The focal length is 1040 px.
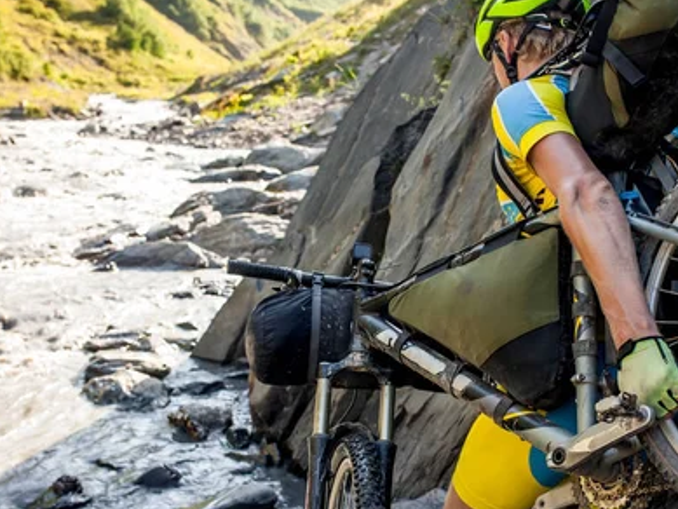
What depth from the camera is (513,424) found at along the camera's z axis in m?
3.34

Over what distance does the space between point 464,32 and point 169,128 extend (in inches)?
1338

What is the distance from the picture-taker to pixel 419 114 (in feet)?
33.2

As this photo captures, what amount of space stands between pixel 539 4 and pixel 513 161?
66cm

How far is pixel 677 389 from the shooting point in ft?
9.21

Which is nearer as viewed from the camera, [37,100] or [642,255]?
[642,255]

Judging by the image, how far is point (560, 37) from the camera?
3.72m

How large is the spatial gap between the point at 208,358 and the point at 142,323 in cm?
229

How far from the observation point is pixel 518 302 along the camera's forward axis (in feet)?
10.6

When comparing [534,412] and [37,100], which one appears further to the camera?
[37,100]

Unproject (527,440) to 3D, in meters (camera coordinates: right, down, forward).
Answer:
(0.60, 0.59, 3.29)

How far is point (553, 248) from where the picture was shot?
3.21m

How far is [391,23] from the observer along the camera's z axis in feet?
145

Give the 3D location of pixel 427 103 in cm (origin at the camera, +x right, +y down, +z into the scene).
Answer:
(93, -157, 1082)

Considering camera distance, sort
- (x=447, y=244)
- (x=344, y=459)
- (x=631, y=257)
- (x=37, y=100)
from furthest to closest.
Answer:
(x=37, y=100) → (x=447, y=244) → (x=344, y=459) → (x=631, y=257)

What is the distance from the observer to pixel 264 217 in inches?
726

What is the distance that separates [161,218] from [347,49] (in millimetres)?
26900

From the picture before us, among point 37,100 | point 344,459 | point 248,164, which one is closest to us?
point 344,459

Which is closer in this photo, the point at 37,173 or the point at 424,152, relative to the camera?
the point at 424,152

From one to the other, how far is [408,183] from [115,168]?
23.1 meters

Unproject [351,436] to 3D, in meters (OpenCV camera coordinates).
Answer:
(0.05, 0.75, 4.27)

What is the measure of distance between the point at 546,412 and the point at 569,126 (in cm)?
92

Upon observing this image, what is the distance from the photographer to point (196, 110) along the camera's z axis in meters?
51.7
